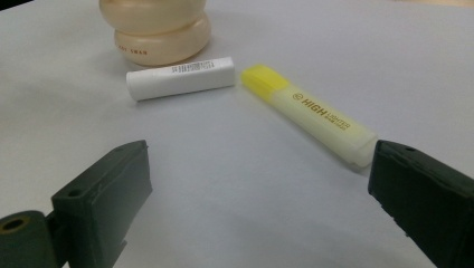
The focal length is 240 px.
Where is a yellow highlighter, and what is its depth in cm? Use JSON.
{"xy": [348, 137], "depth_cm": 14.3}
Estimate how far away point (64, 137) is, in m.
0.18
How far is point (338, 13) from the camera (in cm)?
30.2
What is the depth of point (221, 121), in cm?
18.2
